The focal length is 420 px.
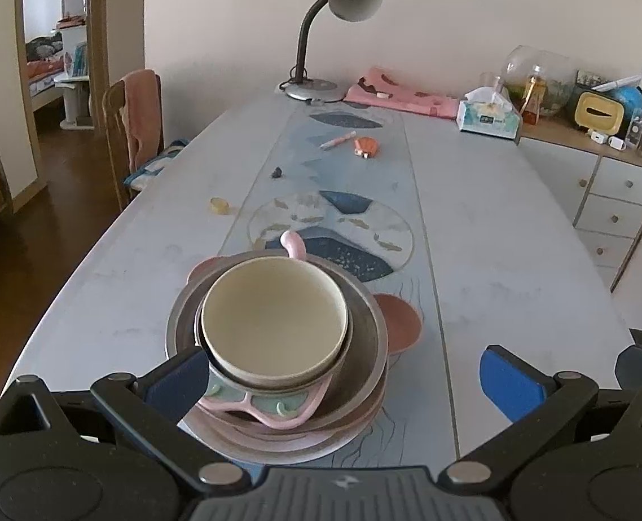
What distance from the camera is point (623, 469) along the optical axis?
5.0cm

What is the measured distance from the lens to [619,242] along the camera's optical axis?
1.21 m

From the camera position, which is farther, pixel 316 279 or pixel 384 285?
pixel 384 285

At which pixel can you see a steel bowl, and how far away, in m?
(364, 324), 0.367 m

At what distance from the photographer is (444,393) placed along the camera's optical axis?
0.40 metres

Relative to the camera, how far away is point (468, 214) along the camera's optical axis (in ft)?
2.29

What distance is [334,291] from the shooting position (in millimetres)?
330

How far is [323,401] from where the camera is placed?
0.31 m

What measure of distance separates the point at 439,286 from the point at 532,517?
512 millimetres

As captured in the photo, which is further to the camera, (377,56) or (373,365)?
(377,56)

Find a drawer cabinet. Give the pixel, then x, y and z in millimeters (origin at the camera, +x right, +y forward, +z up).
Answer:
(615, 194), at (942, 1103, 206)

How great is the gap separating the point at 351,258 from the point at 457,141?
0.59m

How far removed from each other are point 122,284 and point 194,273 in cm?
12.9

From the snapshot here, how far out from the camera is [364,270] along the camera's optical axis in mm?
557

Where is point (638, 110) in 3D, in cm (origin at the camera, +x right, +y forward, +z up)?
(107.9, 107.4, 50.8)

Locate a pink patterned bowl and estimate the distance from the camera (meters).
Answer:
(265, 406), 0.285 meters

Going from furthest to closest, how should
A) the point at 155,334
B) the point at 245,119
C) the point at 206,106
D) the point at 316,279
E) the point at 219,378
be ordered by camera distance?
1. the point at 206,106
2. the point at 245,119
3. the point at 155,334
4. the point at 316,279
5. the point at 219,378

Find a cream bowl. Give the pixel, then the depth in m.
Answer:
(274, 321), 0.318 m

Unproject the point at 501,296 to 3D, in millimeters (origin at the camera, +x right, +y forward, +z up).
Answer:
(241, 530, -50)

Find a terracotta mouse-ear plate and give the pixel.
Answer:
(401, 321)

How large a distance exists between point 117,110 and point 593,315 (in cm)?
130.9

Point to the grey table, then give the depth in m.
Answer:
(508, 256), 0.604 m

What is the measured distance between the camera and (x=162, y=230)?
595 mm
